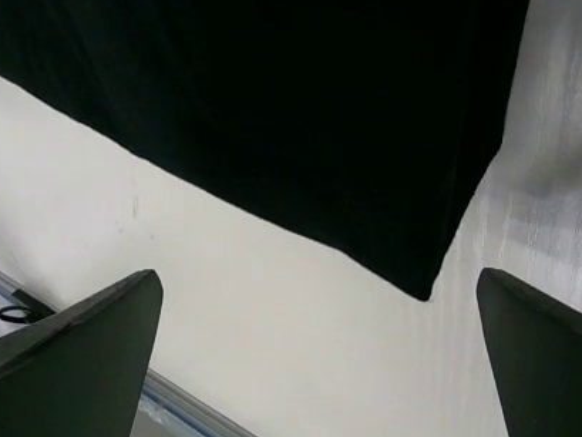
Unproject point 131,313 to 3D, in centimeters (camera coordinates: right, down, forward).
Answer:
(-3.7, 2.2, 13.3)

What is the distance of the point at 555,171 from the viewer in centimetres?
14.2

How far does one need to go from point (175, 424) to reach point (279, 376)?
0.940 feet

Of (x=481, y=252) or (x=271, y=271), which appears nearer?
(x=481, y=252)

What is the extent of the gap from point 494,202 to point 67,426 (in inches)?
4.86

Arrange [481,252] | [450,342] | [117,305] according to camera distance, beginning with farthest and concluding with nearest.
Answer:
[450,342]
[481,252]
[117,305]

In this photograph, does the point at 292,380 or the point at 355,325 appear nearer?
the point at 355,325

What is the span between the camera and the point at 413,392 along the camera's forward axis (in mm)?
255

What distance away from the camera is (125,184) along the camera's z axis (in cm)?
31.0

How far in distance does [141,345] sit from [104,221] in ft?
0.79

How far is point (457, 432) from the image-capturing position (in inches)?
9.94

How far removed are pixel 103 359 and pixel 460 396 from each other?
0.17 metres

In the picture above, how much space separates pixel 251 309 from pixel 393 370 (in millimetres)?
90

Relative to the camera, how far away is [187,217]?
0.945 feet

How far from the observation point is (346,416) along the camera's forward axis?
0.32m

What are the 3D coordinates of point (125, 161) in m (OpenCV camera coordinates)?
(-0.085, -0.030, 0.293)

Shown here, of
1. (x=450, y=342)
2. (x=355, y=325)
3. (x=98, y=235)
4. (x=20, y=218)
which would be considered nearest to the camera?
(x=450, y=342)

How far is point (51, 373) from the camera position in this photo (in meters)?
0.10

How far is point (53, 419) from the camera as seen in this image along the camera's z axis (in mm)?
96

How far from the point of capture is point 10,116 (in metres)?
0.35

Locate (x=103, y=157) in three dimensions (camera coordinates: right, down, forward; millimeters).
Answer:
(-102, -33, 307)

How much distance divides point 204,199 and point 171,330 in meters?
0.18

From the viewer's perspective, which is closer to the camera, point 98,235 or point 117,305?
point 117,305
